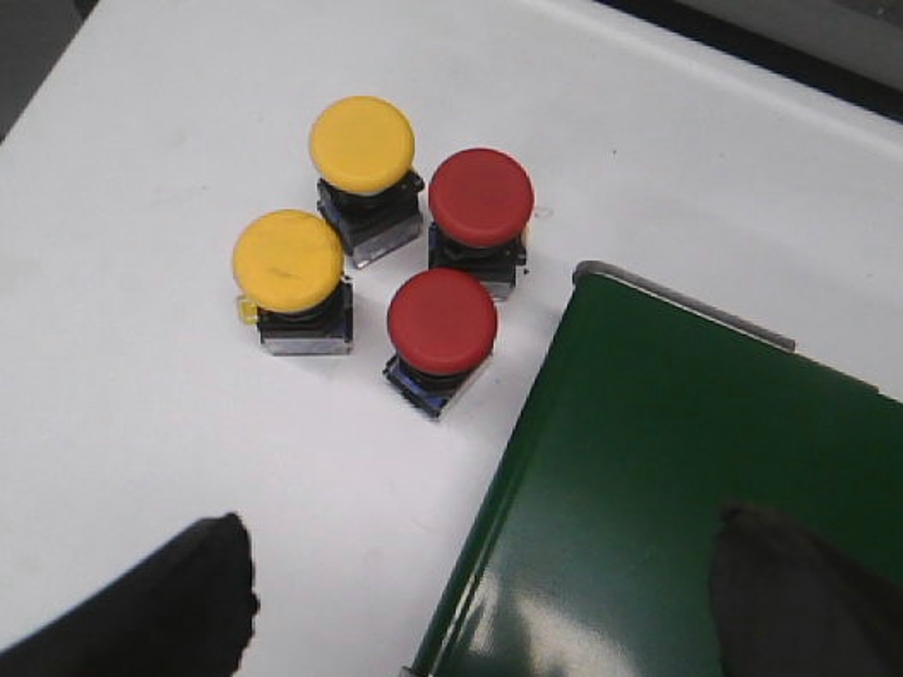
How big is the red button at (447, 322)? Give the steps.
Real size ≈ 3.7 cm
Edge pixels: (388, 322), (496, 322)
Apparent size = 496 - 388 = 108 px
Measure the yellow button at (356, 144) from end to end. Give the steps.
Real size ≈ 3.7 cm
Edge pixels: (310, 144), (413, 144)
Apparent size = 413 - 310 = 103 px
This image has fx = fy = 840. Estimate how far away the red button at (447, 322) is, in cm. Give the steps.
Depth = focal length × real size / apparent size = 840 × 3.7 / 108 = 28.8 cm
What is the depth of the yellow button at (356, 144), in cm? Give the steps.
Depth = focal length × real size / apparent size = 840 × 3.7 / 103 = 30.2 cm
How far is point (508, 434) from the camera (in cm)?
35.1
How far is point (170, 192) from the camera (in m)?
0.38
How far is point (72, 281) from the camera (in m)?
0.36
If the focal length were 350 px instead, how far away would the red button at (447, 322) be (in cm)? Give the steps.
Depth = focal length × real size / apparent size = 350 × 3.7 / 108 = 12.0 cm
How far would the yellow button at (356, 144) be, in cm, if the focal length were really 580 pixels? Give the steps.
Depth = focal length × real size / apparent size = 580 × 3.7 / 103 = 20.8 cm
